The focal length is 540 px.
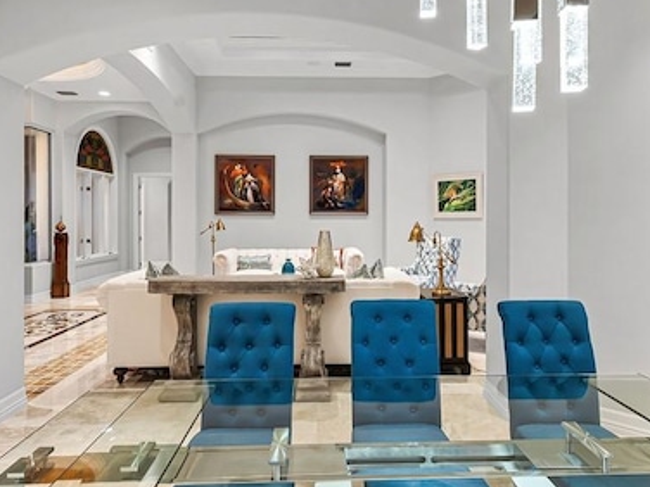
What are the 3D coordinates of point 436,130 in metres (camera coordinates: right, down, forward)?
(1.62, -1.64, 7.58)

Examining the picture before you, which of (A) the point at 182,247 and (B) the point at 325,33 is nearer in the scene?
(B) the point at 325,33

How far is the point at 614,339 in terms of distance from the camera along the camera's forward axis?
3.28 metres

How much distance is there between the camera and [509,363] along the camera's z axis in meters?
2.57

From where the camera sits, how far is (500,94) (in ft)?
11.9

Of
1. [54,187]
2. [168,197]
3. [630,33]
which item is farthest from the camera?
[168,197]

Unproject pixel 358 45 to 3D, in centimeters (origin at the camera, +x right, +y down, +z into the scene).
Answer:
(24, -142, 371)

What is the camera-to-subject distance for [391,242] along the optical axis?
7.71 meters

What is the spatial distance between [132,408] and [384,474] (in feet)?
3.90

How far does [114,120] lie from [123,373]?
7339 millimetres

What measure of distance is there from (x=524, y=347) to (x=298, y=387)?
1.29 meters

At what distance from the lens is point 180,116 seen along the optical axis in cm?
703

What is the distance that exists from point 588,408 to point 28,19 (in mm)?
3800

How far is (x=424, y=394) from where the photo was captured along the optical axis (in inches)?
99.1

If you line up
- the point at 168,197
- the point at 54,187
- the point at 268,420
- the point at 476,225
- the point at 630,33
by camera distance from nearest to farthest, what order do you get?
the point at 268,420 < the point at 630,33 < the point at 476,225 < the point at 54,187 < the point at 168,197

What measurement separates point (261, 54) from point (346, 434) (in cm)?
489

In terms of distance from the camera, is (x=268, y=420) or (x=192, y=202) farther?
(x=192, y=202)

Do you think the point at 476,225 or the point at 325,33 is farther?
the point at 476,225

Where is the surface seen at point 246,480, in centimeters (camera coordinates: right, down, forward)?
(-25, 77, 183)

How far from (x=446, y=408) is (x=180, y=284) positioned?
7.46 ft

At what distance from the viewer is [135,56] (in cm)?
491

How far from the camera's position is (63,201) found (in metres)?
8.71

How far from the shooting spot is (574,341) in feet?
8.61
